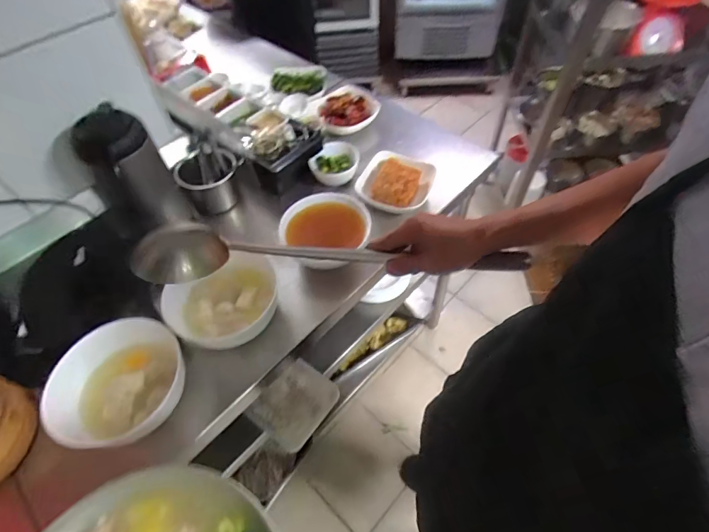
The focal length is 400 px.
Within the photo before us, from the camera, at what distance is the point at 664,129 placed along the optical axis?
1434 mm

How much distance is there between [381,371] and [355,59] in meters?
1.807

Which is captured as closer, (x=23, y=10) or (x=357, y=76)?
(x=23, y=10)

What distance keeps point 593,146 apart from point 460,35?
1.344 meters

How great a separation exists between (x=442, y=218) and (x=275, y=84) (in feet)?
2.683

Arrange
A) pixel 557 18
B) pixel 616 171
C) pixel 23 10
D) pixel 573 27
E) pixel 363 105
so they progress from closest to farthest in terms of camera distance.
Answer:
pixel 616 171, pixel 23 10, pixel 363 105, pixel 573 27, pixel 557 18

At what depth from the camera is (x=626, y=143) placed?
1.470 m

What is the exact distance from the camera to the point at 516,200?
5.333ft

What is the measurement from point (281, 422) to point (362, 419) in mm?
601

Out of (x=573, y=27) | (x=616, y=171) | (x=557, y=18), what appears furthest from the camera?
(x=557, y=18)

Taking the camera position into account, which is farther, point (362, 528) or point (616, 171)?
point (362, 528)

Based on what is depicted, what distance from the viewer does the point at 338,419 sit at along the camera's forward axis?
1400 mm

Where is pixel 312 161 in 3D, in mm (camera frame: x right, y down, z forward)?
(-91, -228, 866)

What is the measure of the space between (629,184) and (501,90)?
2267 mm

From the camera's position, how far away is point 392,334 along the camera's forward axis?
4.522 feet

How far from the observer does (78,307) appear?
0.699 meters

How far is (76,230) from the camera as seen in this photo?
29.57 inches

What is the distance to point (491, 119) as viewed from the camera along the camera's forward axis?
2.308 meters

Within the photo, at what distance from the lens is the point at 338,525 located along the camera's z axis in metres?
1.216

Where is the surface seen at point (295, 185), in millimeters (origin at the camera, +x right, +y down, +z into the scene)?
(-132, -179, 892)

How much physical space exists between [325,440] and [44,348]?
0.942m

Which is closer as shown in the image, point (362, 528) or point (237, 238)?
point (237, 238)

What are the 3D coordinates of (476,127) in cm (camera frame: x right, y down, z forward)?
(69.2, -78.5, 226.8)
